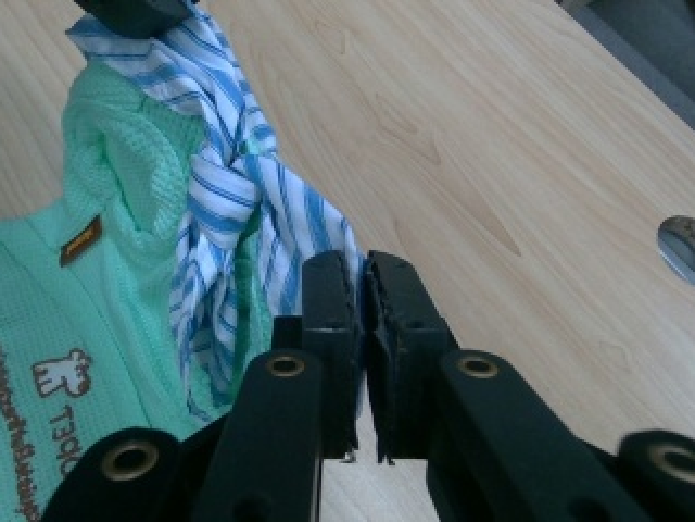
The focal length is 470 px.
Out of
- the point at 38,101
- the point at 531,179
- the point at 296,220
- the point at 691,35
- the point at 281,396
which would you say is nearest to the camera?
the point at 281,396

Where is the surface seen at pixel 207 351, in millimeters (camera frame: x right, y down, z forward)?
(-35, 23, 117)

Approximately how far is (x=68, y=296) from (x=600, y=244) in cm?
29.0

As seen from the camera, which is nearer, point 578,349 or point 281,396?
point 281,396

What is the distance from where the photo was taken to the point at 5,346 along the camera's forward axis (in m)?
0.197

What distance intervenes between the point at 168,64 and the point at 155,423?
15.1cm

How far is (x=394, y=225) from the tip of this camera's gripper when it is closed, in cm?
15.6

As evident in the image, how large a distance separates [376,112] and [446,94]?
52 millimetres

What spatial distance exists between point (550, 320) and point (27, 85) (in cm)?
31.7

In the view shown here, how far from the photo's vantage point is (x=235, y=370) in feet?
0.391

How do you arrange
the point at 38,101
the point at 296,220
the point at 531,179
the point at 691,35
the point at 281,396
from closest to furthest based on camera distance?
1. the point at 281,396
2. the point at 296,220
3. the point at 38,101
4. the point at 531,179
5. the point at 691,35

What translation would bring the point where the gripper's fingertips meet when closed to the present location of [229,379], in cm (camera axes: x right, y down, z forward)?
(-3.2, 2.2, 0.8)

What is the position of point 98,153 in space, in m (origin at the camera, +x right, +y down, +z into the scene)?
(-0.088, -0.038, 0.160)

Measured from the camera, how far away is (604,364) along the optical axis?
257 millimetres

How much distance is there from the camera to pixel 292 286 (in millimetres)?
100

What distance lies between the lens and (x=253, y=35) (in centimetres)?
29.8

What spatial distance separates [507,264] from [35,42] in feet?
0.989

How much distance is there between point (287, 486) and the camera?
50mm

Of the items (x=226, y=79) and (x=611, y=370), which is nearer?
(x=226, y=79)

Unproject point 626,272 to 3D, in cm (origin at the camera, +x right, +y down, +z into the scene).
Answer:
(16.0, 0.7, 28.3)

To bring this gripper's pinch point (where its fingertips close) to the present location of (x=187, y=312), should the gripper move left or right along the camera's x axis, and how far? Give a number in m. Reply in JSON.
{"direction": "left", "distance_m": 0.036}

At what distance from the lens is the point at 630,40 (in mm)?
1217

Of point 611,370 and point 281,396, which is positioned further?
point 611,370

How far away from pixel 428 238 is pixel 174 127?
0.549 feet

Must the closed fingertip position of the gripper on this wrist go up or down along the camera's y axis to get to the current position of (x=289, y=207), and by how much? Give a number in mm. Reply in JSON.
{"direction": "up", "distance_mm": 19}

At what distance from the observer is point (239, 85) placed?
0.116 m

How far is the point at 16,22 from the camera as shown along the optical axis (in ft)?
0.871
